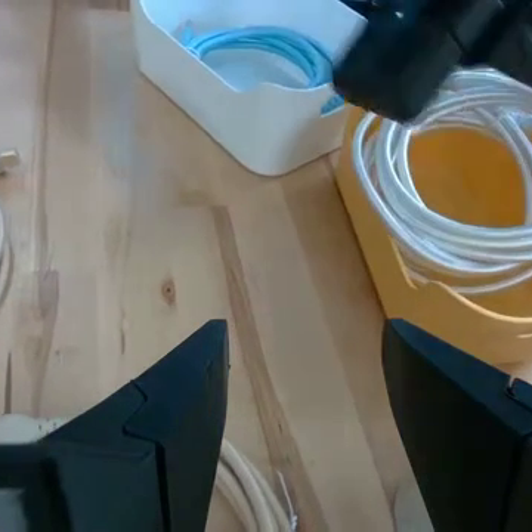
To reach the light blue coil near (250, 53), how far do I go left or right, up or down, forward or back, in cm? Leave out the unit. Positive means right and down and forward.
(-3.2, -8.5, +39.4)
